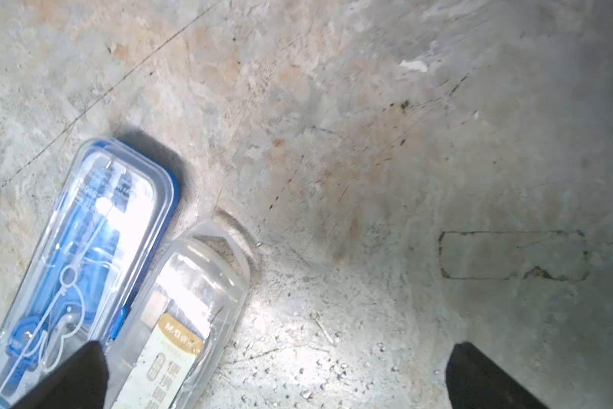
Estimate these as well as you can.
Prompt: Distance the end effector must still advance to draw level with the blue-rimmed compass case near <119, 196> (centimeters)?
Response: 7 cm

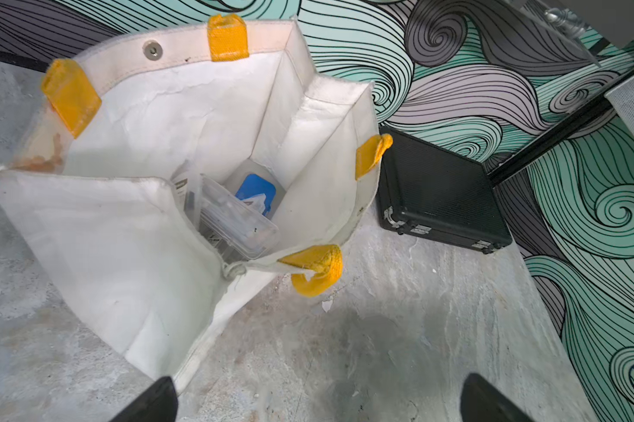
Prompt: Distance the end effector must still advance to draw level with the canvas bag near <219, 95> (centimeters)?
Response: 27 cm

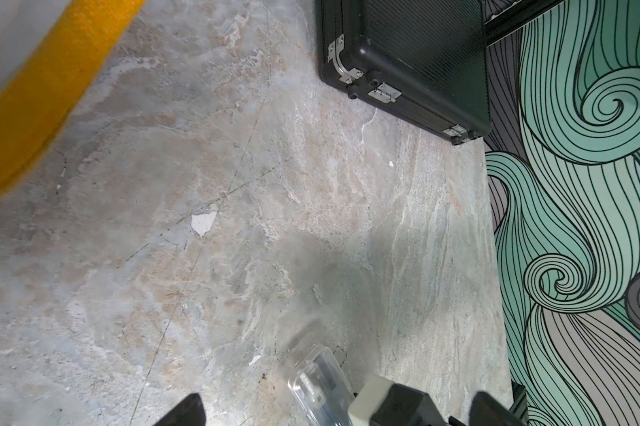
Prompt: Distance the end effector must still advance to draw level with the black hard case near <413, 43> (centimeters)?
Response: 30 cm

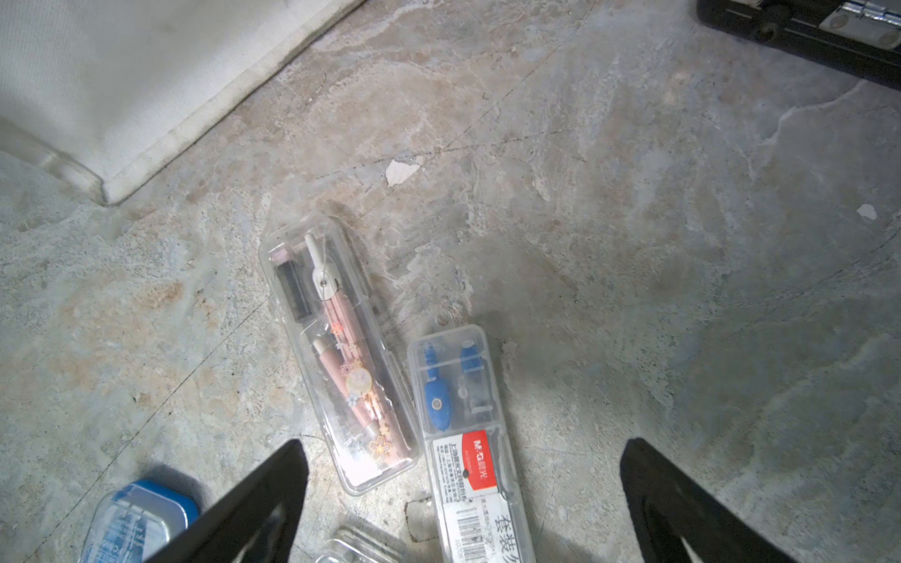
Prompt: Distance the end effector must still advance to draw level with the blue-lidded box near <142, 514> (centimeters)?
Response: 3 cm

